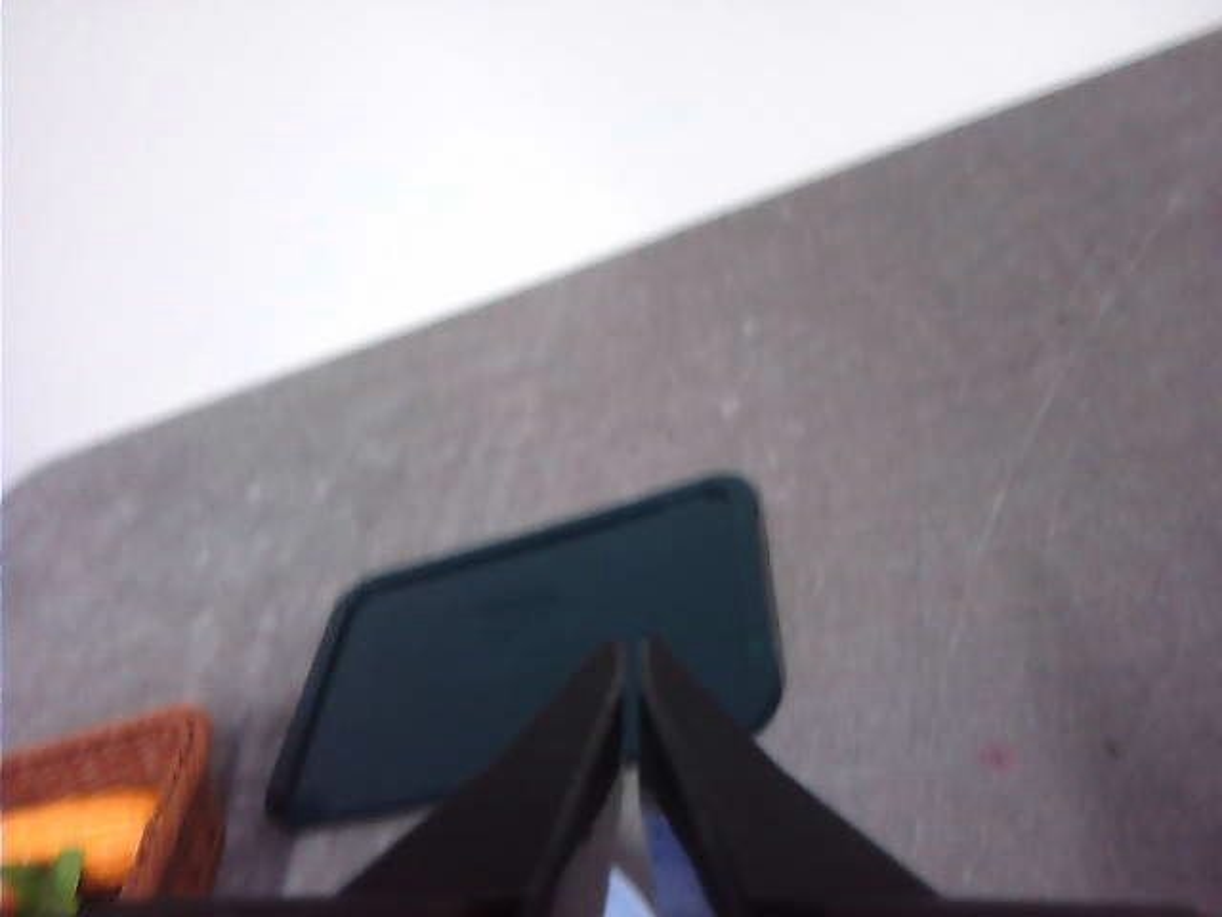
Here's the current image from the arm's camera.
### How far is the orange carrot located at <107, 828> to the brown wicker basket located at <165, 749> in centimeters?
4.0cm

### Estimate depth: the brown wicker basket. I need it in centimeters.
42.2cm

